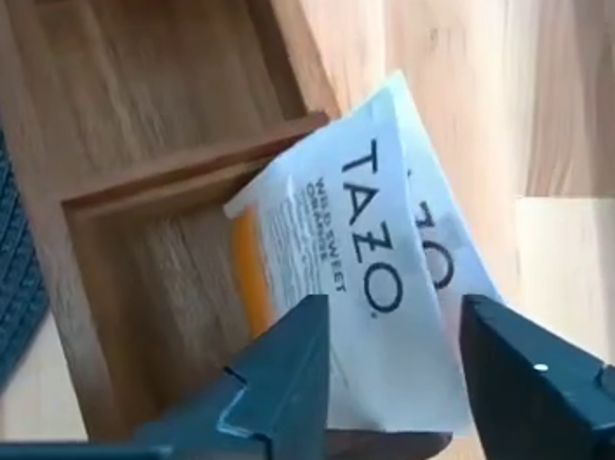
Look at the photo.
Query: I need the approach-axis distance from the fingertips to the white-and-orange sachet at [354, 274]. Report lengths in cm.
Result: 1.0 cm
